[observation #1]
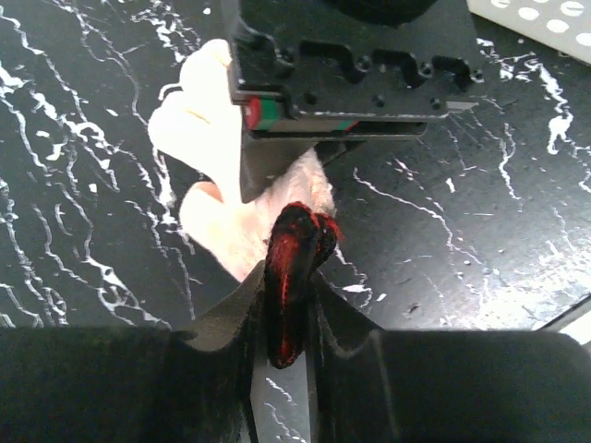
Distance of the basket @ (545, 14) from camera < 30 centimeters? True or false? True.
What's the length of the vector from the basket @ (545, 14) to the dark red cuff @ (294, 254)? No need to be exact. 19 centimeters.
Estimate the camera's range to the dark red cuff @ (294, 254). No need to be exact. 11 centimeters.
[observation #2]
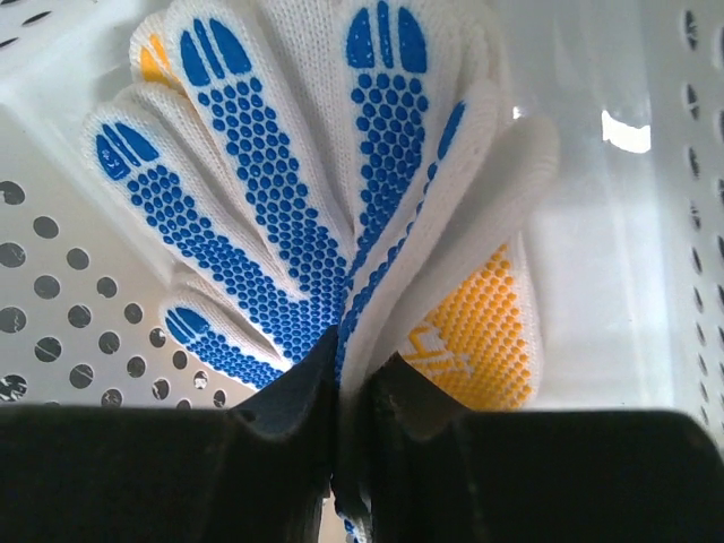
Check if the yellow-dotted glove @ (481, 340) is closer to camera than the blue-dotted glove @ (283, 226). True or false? False.
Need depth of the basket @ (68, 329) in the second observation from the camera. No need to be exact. 16 centimeters.
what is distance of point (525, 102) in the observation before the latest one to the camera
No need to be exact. 20 centimeters.
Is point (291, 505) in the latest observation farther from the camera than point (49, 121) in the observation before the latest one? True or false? False.
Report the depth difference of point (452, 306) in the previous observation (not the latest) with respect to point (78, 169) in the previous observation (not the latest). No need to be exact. -7 centimeters.
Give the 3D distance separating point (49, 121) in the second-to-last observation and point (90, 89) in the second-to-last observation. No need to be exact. 5 centimeters.
